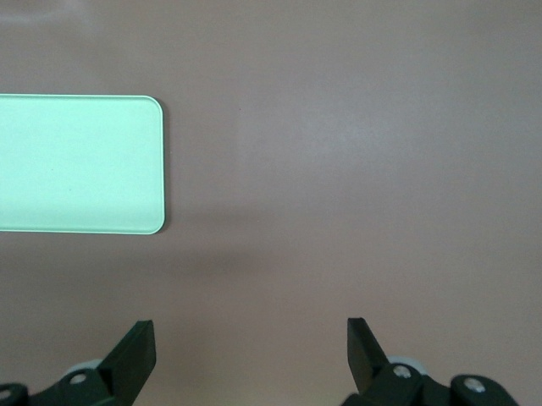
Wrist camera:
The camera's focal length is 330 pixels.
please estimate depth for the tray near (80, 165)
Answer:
The depth is 63.3 centimetres.
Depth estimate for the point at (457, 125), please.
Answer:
Looks like 61.0 centimetres.
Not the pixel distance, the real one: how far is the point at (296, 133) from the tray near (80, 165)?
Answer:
42.3 centimetres or so.
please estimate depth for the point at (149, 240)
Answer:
I'd estimate 65.3 centimetres.
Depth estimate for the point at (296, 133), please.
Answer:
62.0 centimetres.
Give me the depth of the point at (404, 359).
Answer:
Roughly 66.1 centimetres from the viewpoint.
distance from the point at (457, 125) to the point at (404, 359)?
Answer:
Estimated: 47.4 centimetres.
